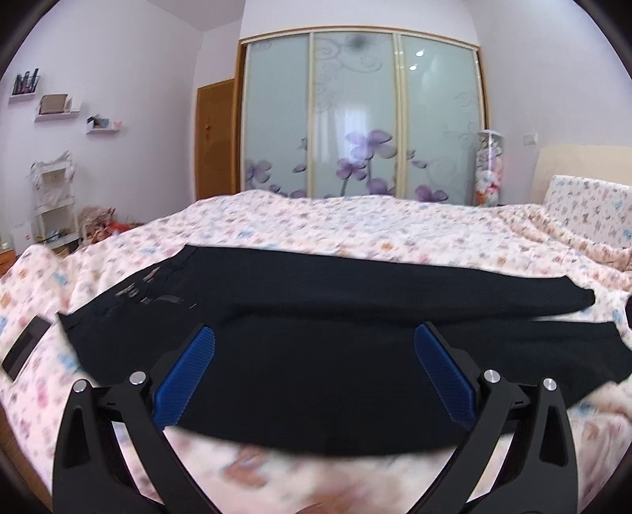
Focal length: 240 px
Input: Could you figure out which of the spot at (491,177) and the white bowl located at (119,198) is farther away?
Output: I can't spot any white bowl.
Input: Is the wardrobe located at (355,118) more than 90 cm from where the picture was taken? Reply YES or NO.
Output: YES.
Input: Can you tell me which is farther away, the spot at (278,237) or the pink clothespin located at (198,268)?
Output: The camera can't see the pink clothespin from here.
